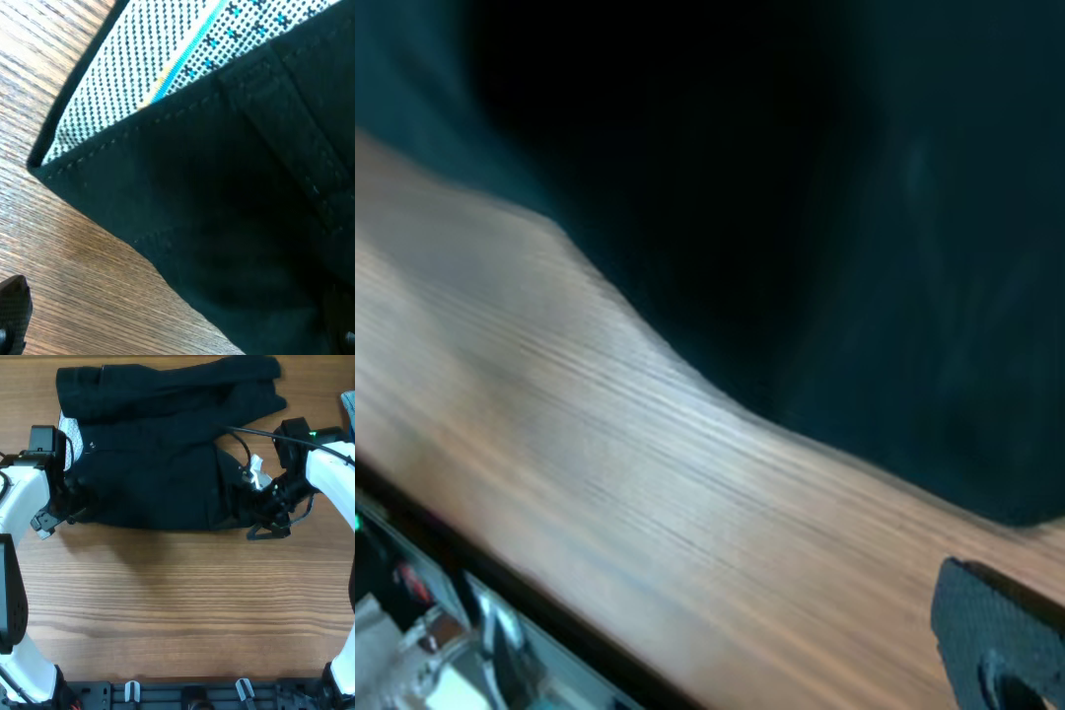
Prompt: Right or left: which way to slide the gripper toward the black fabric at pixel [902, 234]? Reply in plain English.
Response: I'm going with right.

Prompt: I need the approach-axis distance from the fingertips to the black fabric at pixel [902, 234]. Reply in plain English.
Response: The black fabric at pixel [902, 234] is 51 millimetres ahead.

